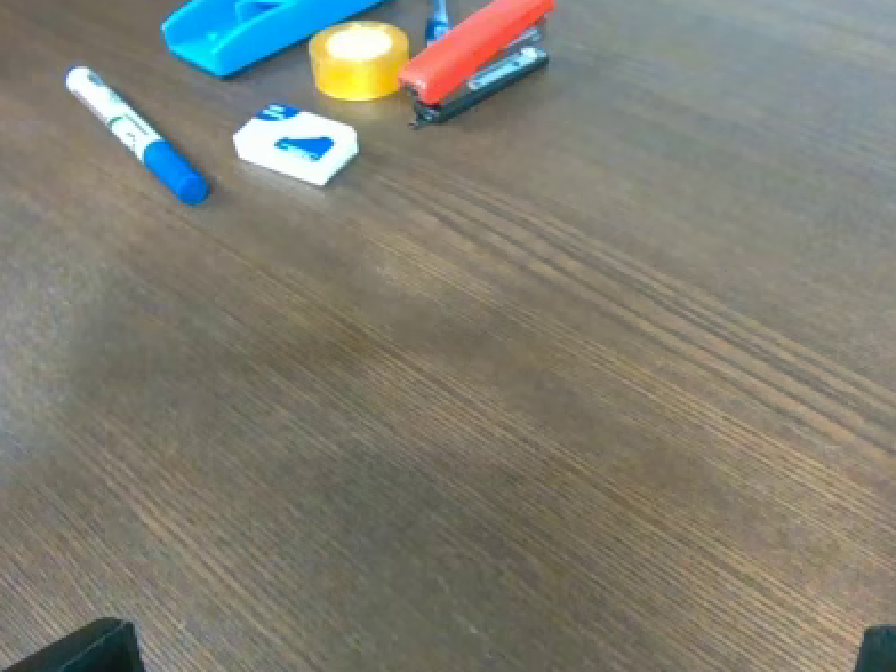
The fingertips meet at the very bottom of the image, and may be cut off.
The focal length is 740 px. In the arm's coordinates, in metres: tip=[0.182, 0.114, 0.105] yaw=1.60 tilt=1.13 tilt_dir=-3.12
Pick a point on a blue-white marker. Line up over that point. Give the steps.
Blue-white marker: at (88, 88)
Going straight down, the gripper lands: below the picture
Gap right in the picture ≈ -0.217 m
Gap up in the picture ≈ 0.331 m
Picture right, in the arm's axes = (cos(yaw), sin(yaw)) = (cos(1.60), sin(1.60)) = (-0.029, 1.000)
Picture up, in the arm's axes = (-sin(yaw), cos(yaw)) = (-1.000, -0.029)
Move = gap right × picture right + gap up × picture up = -0.217 × (-0.029, 1.000) + 0.331 × (-1.000, -0.029) = (-0.325, -0.227) m
New position = tip + move = (0.182, 0.114) + (-0.325, -0.227) = (-0.143, -0.113) m
Length of the move = √((-0.325)² + (-0.227)²) = 0.396 m
Lined up to begin with (within 0.02 m)? 0.396 ≥ 0.02, so no
